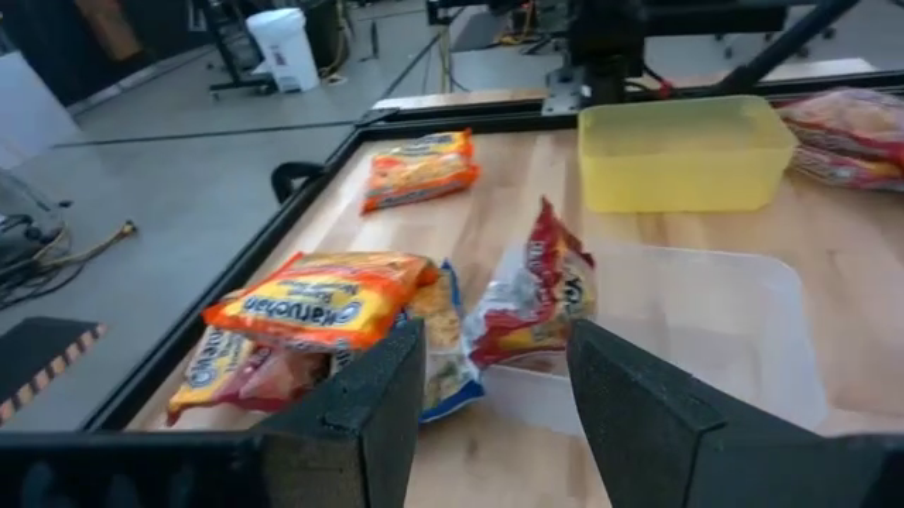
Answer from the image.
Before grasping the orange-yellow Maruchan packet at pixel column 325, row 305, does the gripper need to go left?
Yes

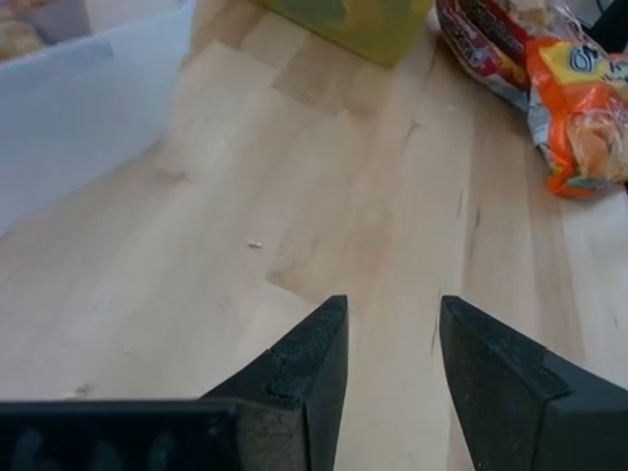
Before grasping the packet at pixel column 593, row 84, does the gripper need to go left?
No

